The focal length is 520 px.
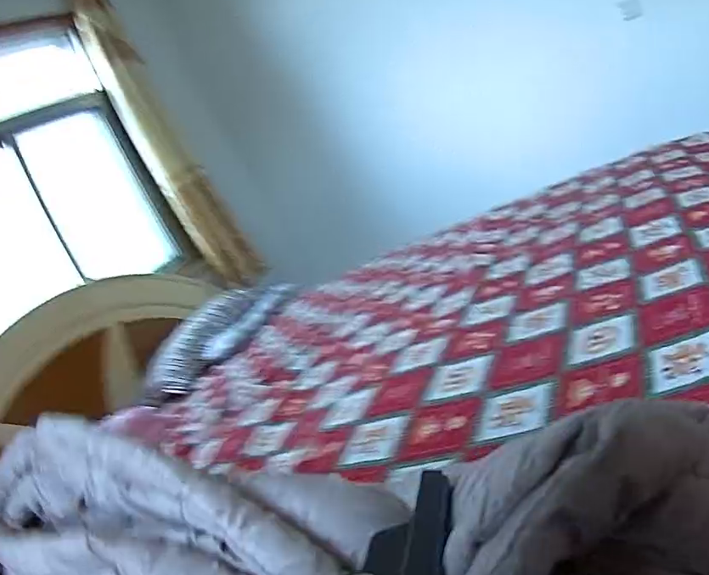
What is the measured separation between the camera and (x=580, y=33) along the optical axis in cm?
184.8

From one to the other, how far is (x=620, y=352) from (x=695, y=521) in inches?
18.62

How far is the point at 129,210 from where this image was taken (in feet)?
7.11

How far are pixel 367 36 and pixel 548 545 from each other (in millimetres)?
2457

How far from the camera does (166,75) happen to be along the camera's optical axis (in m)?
2.43

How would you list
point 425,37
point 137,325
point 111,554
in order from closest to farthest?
point 111,554 < point 137,325 < point 425,37

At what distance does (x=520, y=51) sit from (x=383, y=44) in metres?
0.61

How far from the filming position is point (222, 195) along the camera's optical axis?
246.2cm

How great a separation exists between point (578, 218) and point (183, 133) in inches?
79.24

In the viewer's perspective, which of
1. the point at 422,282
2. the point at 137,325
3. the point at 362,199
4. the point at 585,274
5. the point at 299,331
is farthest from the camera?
the point at 362,199

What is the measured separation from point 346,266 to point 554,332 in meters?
2.13

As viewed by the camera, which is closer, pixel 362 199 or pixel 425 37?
pixel 425 37

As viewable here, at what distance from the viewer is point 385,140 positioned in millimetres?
2376

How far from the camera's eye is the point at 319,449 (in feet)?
2.24

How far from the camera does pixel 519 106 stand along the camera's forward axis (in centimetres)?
207.8

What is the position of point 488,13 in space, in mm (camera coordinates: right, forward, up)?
(508, 1970, 1191)

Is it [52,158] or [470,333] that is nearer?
[470,333]

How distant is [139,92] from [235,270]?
3.071 feet

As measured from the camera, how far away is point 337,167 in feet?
8.26

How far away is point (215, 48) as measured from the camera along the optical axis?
249.9cm

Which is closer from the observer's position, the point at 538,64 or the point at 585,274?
the point at 585,274

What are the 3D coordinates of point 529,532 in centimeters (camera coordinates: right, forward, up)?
(2.6, 7.0, -3.7)

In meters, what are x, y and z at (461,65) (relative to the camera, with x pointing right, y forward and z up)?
(0.422, 2.108, 0.981)
